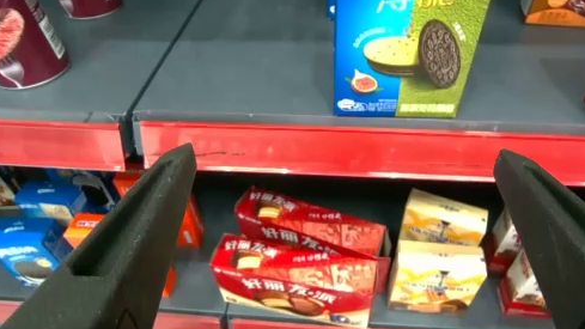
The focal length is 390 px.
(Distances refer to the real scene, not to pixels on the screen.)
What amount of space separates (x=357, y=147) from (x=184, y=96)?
0.502 ft

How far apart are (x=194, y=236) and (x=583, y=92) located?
1.935 ft

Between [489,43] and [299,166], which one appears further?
[489,43]

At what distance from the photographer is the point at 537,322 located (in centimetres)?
57.1

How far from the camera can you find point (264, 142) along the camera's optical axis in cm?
31.1

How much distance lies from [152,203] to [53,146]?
29.3cm

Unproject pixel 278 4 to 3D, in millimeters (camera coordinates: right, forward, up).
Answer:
(-16, 457, 186)

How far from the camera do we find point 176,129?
31.8cm

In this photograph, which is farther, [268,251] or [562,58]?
[268,251]

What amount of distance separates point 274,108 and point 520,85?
0.212m

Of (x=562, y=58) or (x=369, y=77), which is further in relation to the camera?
(x=562, y=58)

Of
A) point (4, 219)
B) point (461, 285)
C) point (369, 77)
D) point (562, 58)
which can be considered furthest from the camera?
point (4, 219)

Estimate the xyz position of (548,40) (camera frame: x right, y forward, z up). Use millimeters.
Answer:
(254, 372, 124)

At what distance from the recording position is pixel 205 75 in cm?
36.0

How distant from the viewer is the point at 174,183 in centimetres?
10.6

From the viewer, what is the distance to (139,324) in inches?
3.34

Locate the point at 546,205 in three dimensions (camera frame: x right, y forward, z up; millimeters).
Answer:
(62, 91, -10)

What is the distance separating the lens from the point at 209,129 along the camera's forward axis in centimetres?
31.4

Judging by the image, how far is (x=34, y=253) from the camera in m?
0.602

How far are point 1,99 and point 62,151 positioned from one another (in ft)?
0.252

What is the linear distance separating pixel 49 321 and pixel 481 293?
66.2 cm

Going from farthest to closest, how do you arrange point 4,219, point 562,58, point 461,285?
1. point 4,219
2. point 461,285
3. point 562,58

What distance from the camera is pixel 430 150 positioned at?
0.299m
